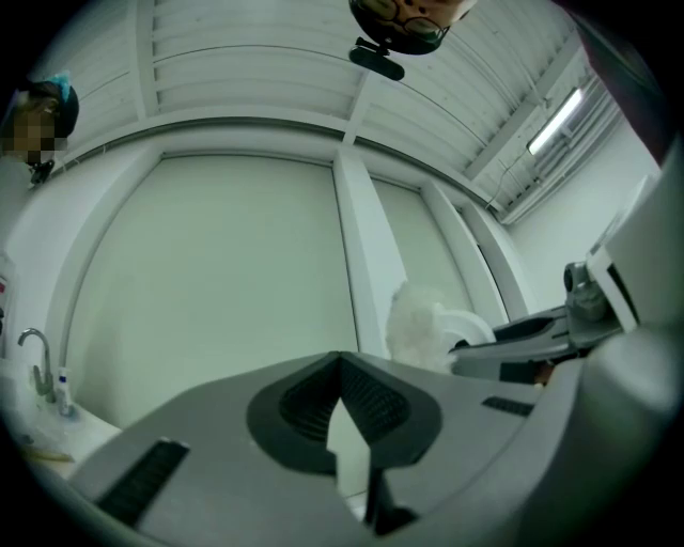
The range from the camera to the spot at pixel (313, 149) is 1132 millimeters.
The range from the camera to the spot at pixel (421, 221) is 1269 millimeters.
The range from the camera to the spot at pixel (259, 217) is 884 millimeters.
